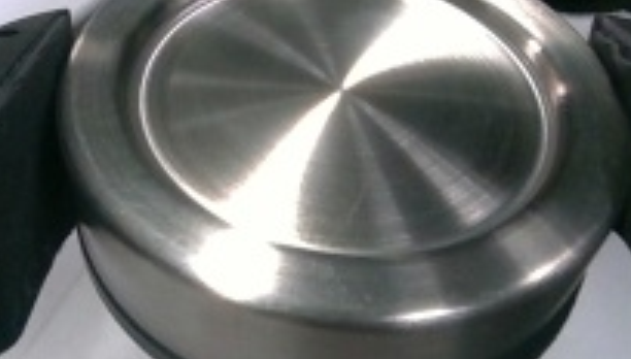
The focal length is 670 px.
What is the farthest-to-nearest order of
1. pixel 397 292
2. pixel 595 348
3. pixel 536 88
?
pixel 595 348
pixel 536 88
pixel 397 292

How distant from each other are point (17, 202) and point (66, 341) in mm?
161

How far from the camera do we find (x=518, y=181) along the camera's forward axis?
86mm

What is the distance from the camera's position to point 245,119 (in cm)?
9.0

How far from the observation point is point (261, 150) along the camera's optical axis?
8.7 centimetres

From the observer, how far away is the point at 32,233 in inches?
3.35

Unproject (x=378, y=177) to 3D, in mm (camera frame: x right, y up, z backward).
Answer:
(8, 0, -85)

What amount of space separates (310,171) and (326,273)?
16mm

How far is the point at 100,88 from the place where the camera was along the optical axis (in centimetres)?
8.9

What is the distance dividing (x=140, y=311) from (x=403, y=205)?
0.113ft

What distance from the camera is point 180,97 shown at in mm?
91

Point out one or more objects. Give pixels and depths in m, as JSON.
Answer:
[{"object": "steel lid", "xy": [338, 159], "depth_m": 0.087}]

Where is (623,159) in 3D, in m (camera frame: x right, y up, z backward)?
(0.040, 0.003, -0.089)

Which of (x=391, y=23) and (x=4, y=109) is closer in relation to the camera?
(x=4, y=109)

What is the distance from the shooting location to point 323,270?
7.5cm

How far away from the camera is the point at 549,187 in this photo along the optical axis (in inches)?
3.35

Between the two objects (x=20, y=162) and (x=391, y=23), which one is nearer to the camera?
(x=20, y=162)
